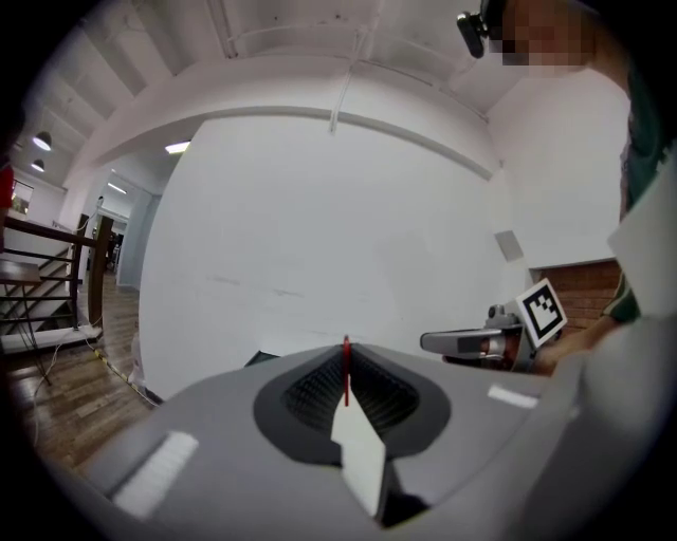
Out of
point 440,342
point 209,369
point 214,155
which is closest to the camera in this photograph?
point 440,342

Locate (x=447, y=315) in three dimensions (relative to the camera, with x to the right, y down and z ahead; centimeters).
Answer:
(57.6, 25.1, 74.4)

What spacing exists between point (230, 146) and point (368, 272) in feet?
3.592

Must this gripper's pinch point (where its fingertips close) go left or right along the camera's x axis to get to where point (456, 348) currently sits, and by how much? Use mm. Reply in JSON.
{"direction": "right", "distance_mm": 138}

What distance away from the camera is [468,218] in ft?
2.690

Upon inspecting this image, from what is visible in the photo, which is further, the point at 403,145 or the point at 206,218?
the point at 403,145

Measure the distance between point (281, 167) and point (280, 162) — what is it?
0.039m

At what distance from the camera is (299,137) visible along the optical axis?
750 mm

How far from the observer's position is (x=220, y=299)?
25.06 inches

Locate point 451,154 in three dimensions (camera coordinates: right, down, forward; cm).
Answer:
(76.3, -79.0, 82.8)

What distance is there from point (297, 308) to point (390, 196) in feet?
2.366

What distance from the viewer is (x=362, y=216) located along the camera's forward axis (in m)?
0.744

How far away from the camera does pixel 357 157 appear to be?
77.3cm

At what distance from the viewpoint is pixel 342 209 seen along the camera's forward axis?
0.736 metres

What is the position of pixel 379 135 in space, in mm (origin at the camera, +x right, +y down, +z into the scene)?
(241, -831, 808)

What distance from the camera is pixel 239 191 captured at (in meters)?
0.688

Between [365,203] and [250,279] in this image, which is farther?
[365,203]

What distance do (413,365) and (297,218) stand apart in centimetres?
73.7

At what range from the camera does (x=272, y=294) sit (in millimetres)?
668

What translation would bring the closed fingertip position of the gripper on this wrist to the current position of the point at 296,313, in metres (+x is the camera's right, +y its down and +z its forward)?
(-0.200, 0.142, 0.562)

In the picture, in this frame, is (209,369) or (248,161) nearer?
(209,369)

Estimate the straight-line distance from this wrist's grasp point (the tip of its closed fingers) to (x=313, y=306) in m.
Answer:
0.597

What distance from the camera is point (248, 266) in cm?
66.5

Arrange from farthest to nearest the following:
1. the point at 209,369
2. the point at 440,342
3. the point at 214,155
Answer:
1. the point at 214,155
2. the point at 209,369
3. the point at 440,342

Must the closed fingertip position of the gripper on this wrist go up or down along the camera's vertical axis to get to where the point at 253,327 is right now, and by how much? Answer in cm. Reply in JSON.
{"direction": "down", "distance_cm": 21.0}

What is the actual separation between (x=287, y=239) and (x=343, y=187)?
0.378 meters

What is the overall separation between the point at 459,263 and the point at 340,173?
81.9cm
